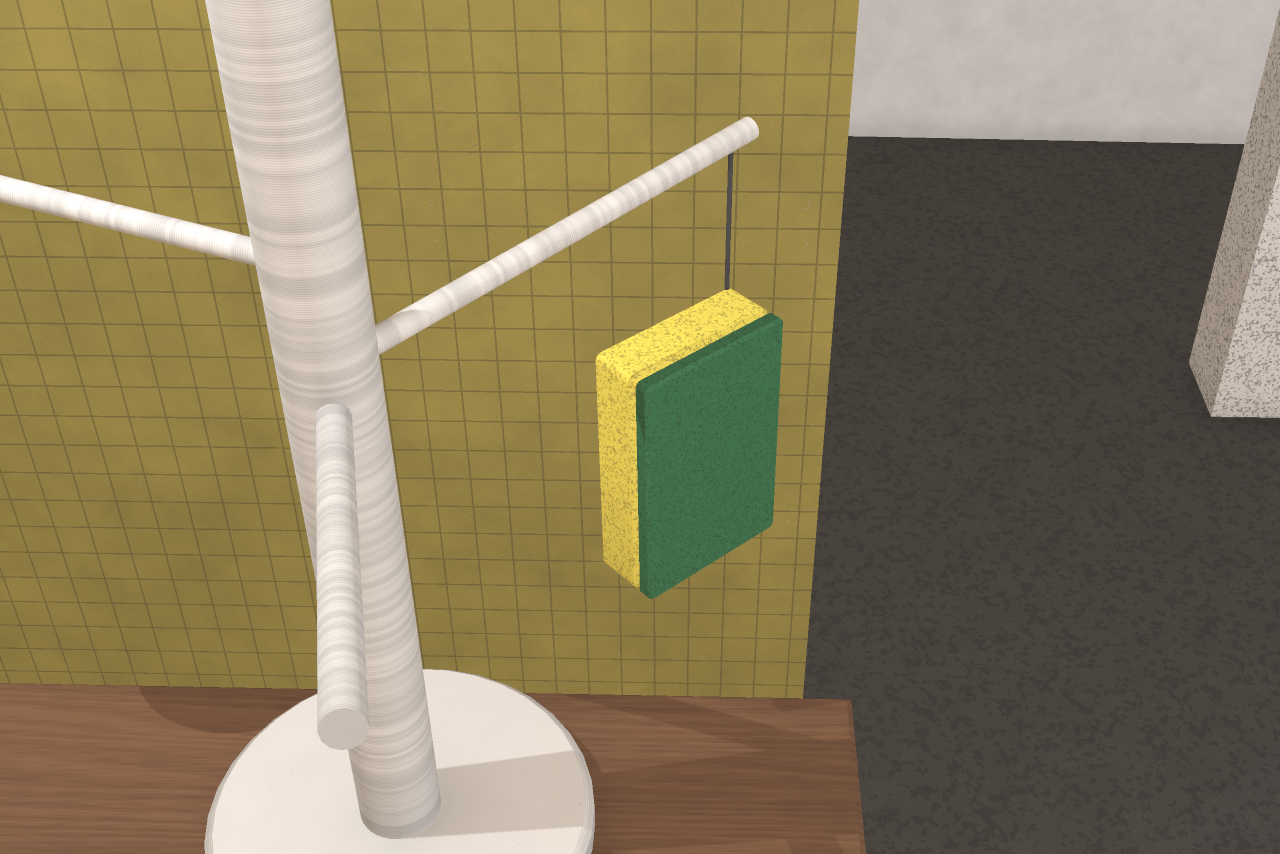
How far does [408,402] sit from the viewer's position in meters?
0.81

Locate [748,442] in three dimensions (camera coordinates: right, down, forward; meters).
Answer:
(0.035, 0.005, 0.507)

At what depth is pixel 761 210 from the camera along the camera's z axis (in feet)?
2.42

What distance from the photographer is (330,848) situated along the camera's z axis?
0.50 m

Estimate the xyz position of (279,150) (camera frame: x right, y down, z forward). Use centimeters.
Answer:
(-8.1, -6.2, 35.0)

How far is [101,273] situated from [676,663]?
39.2 cm

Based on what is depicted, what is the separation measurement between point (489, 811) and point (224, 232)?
22.0 cm

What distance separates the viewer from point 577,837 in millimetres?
503

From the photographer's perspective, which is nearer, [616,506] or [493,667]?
[616,506]

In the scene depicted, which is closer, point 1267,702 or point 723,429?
point 723,429

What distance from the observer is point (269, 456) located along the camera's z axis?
0.84 meters

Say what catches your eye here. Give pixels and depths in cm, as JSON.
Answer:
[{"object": "sponge", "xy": [688, 439], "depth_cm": 48.4}]

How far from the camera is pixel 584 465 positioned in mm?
837

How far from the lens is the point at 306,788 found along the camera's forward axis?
520 mm

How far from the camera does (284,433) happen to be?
0.83m

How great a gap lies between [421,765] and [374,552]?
9.4 cm

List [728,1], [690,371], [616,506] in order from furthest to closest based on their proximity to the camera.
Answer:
[728,1], [616,506], [690,371]

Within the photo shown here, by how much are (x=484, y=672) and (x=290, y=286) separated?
59.5 cm
